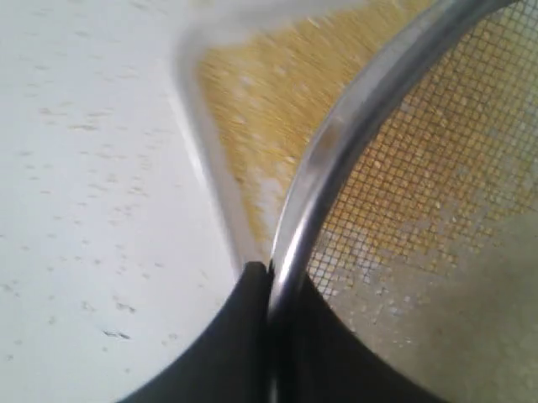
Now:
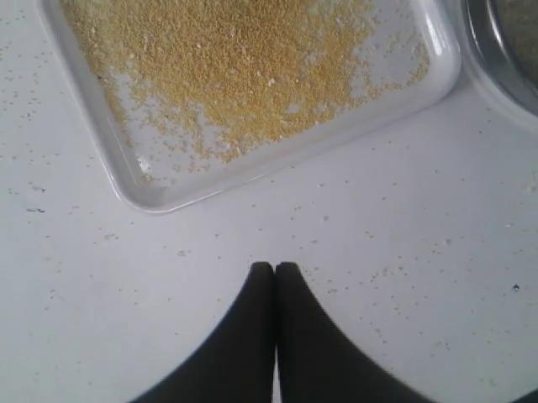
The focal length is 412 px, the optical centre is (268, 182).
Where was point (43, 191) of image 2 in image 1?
[132, 310]
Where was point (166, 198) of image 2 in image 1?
hidden
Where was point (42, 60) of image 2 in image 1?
[165, 143]
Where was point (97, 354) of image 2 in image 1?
out of view
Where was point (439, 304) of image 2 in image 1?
out of view
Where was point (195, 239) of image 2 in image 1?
hidden
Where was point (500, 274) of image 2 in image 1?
out of view
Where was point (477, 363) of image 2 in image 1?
out of view
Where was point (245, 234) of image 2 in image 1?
hidden
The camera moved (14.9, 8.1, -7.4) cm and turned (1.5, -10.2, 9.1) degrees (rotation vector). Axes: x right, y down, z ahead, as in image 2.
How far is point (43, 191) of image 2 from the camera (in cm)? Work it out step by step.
Same point in image 1: (132, 310)
Lens distortion: small
Corrected for the turn = (132, 310) rotated by (-1.5, 10.2, -9.1) degrees = (230, 331)
Disparity in x = 230 - 43 = 187 px
Pixels from centre = 230 - 268 = -38 px
Depth = (focal length · move right - pixels from centre · move ahead) / disparity = (412 · 14.9 - (-38) · (-7.4)) / 187 = (6138.8 - 281.2) / 187 = 5857.6 / 187 = 31.3 cm
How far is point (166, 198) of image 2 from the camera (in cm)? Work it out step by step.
Same point in image 1: hidden, so can't triangulate
Depth ≈ 31.1 cm
